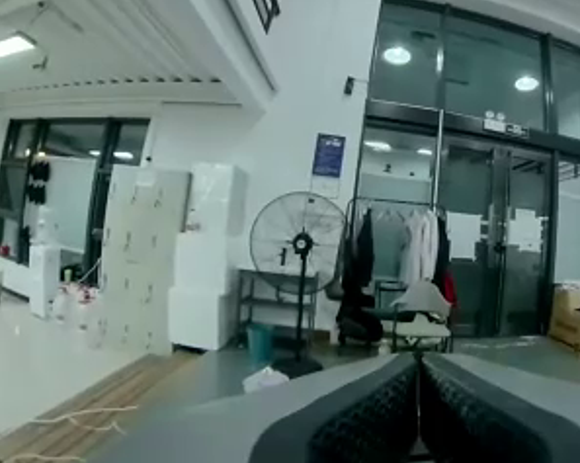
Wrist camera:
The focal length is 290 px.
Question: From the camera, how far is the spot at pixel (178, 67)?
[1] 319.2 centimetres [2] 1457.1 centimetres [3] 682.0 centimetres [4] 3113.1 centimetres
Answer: 1

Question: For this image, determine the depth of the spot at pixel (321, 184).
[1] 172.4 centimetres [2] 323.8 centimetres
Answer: 2

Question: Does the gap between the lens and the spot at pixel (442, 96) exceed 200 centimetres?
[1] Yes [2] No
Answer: 1

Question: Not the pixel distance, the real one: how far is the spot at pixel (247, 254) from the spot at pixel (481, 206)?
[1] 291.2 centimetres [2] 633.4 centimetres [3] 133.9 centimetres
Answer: 1

